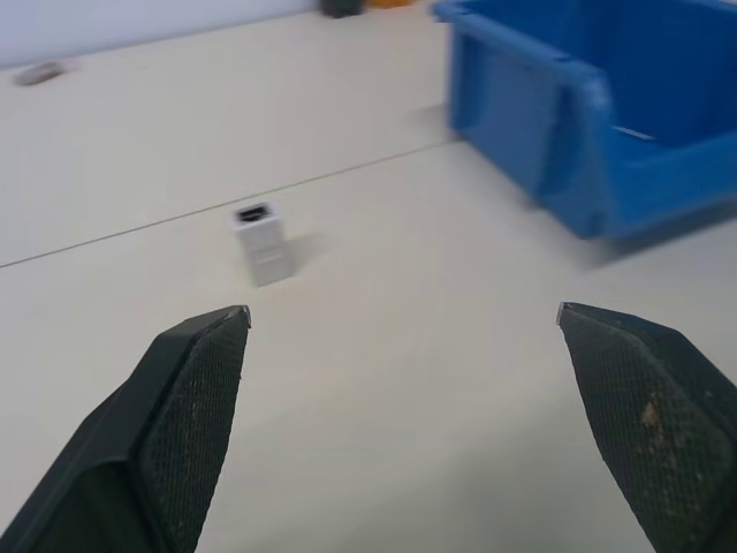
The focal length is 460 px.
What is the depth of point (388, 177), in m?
0.286
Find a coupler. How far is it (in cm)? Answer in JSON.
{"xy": [261, 240], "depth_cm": 20.8}
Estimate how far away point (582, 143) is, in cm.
21.7
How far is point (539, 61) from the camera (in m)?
0.215
